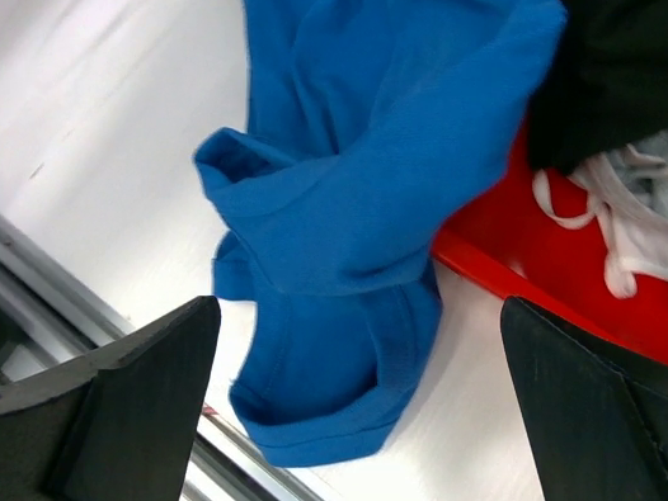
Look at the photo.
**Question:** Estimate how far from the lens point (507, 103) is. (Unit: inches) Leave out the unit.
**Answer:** 7.8

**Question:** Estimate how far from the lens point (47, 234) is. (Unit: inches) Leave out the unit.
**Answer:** 14.6

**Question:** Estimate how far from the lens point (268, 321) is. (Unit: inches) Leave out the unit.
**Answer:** 12.0

